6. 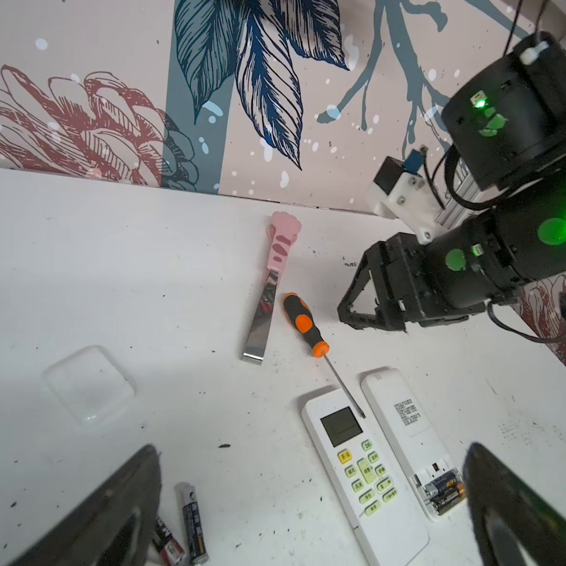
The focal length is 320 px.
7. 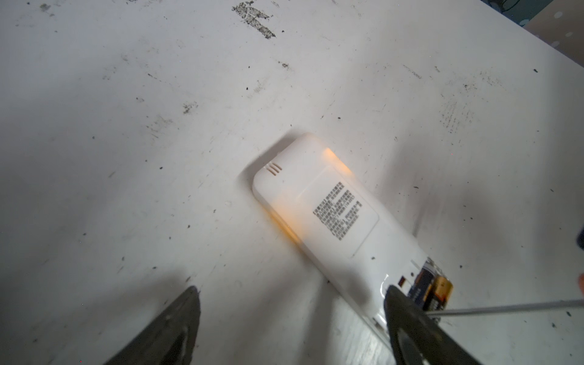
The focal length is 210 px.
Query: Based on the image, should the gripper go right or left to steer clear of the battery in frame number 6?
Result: right
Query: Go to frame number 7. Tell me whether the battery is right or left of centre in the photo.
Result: right
